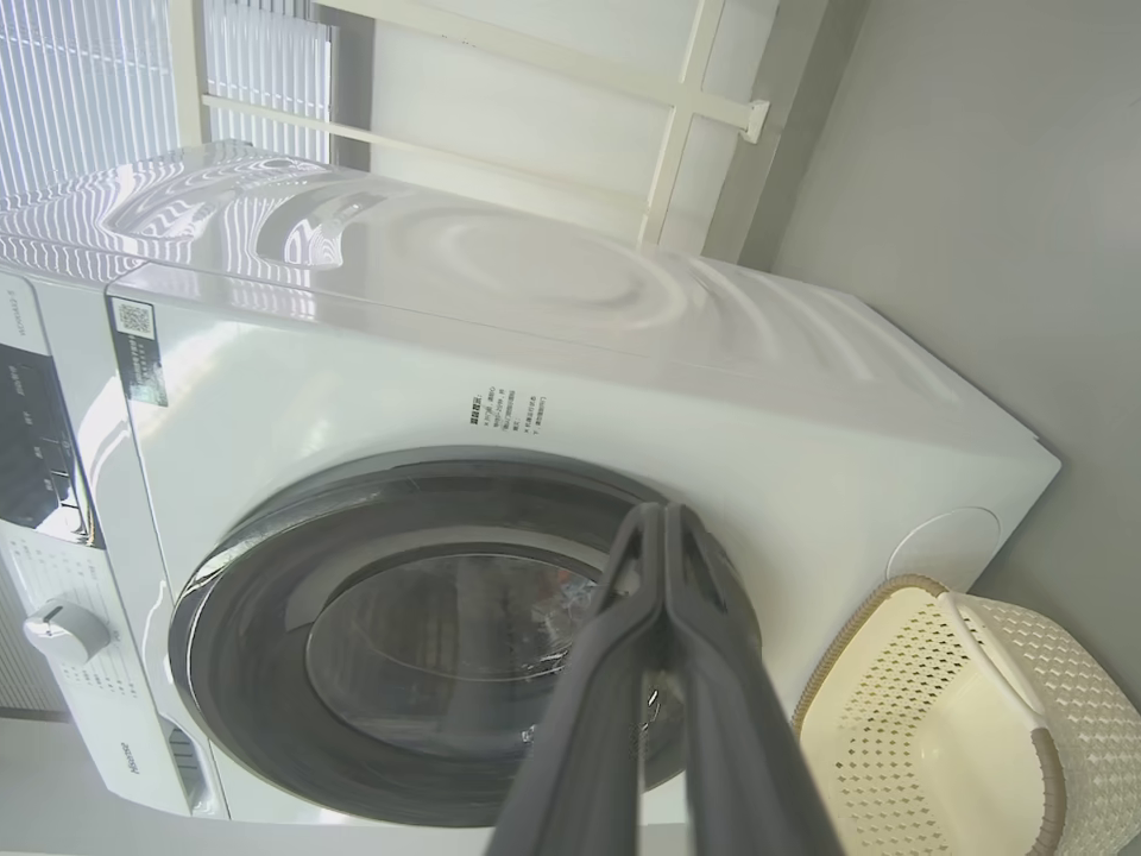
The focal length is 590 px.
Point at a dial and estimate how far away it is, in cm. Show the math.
Position in the image: (65, 630)
Edge pixels: (42, 606), (93, 658)
Size in pixels = √((93 - 42)² + (658 - 606)²) = 73 px
Actual size ≈ 5.3 cm
Distance = focal length · actual size / size in pixels = 590 · 5.3 / 73 = 42.8 cm
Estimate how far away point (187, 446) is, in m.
0.364
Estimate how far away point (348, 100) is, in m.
1.111
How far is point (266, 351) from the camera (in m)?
0.339
